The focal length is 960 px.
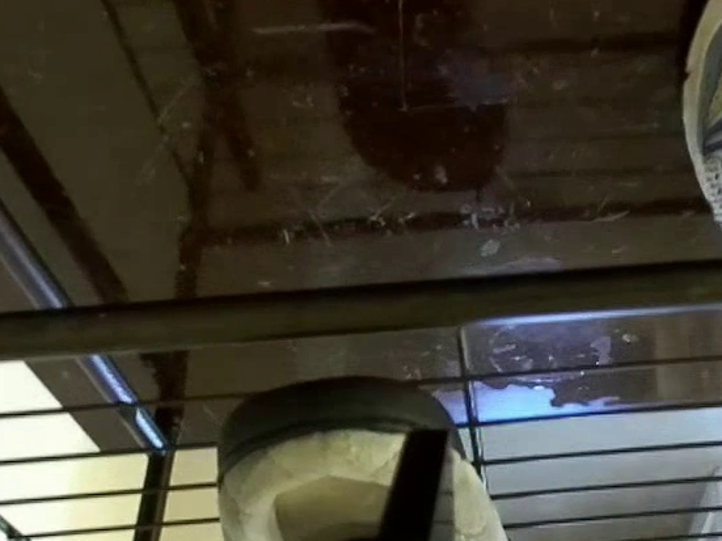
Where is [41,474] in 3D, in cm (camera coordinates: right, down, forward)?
(-35.5, 23.4, 115.3)

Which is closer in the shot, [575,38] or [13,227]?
[575,38]

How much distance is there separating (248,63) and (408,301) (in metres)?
0.165

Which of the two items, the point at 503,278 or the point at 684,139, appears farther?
the point at 684,139

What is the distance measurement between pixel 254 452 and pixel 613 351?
12.57 inches

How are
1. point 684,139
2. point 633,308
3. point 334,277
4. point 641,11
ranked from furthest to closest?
point 334,277
point 684,139
point 641,11
point 633,308

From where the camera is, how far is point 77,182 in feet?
1.512

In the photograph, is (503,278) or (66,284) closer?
(503,278)

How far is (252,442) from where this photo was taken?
28.7 cm

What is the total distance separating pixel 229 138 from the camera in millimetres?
431

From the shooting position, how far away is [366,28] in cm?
38.1

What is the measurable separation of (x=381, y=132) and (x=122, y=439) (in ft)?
0.931

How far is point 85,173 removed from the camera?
45.6 centimetres

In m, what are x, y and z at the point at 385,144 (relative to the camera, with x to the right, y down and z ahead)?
(0.012, -0.055, 0.429)

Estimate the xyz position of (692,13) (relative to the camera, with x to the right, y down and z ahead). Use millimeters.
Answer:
(127, -99, 362)

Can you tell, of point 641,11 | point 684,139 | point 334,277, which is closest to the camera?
point 641,11

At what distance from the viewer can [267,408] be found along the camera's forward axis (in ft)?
0.961

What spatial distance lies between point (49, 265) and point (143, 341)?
0.817ft

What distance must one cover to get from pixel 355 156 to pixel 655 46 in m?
0.138

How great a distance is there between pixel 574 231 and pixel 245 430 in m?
0.231

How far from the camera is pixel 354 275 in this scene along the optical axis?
0.502 metres

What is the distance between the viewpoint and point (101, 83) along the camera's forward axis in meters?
0.413

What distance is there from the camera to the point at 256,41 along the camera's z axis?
1.278 feet
